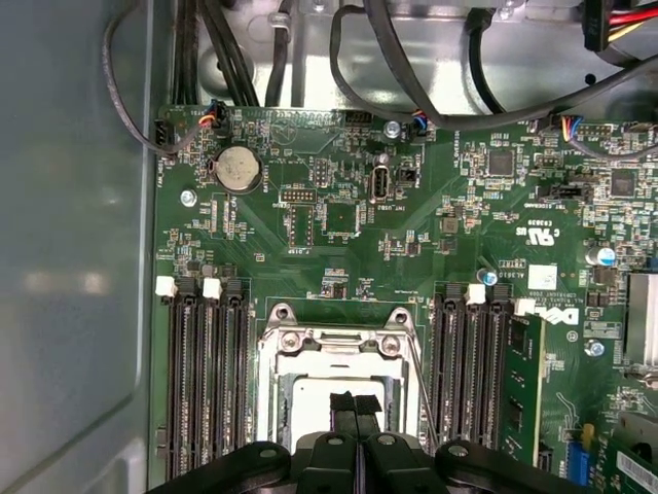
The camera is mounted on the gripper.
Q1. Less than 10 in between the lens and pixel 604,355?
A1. yes

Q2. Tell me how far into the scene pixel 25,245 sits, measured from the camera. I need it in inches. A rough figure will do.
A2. ~5 in

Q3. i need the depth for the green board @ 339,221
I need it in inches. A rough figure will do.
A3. ~8 in

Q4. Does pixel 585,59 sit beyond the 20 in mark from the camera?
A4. no

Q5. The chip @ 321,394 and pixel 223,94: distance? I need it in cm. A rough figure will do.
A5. ~15 cm

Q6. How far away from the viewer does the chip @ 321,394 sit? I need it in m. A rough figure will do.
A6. ~0.18 m

